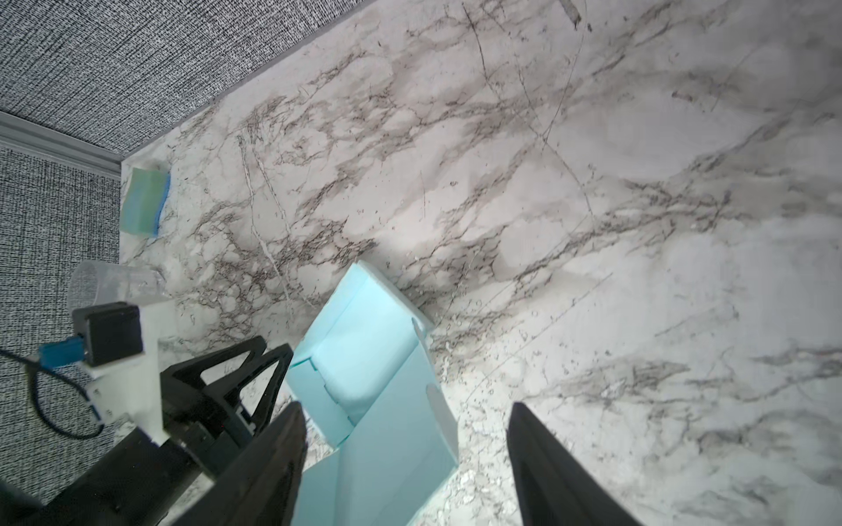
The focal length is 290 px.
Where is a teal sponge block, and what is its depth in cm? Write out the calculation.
Location: (147, 192)
Edge pixels: (136, 234), (152, 170)
Size in pixels = sqrt((152 - 136)^2 + (234 - 170)^2) = 66 px
True size ≈ 10.8 cm
Distance from the camera = focal length * true size / size in pixels = 290 * 10.8 / 66 = 47.5 cm
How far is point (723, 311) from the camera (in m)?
0.234
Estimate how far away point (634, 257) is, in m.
0.261
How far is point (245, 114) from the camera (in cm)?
48.2
